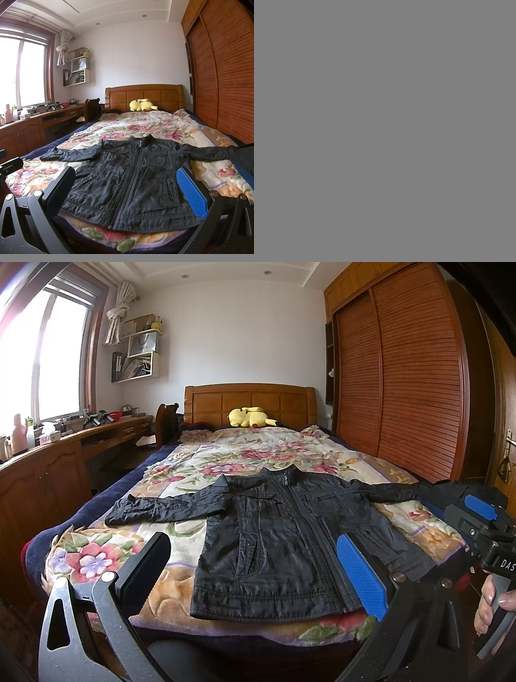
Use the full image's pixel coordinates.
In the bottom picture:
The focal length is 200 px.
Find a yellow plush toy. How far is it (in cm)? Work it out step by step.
Position in the image: (250, 417)
Opposite edges: (228, 417), (267, 417)
Apparent span = 267 - 228 = 39 px
Real span: about 37.9 cm
Depth = focal length * real span / apparent span = 200 * 37.9 / 39 = 194.4 cm
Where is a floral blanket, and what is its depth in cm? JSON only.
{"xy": [206, 462], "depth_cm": 106.4}
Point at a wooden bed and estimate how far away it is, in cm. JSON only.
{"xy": [248, 398], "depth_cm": 198.1}
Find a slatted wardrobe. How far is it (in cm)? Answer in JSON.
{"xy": [403, 391], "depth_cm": 84.2}
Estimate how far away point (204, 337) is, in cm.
174.1
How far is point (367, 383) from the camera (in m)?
1.198
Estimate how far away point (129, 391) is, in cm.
185.9
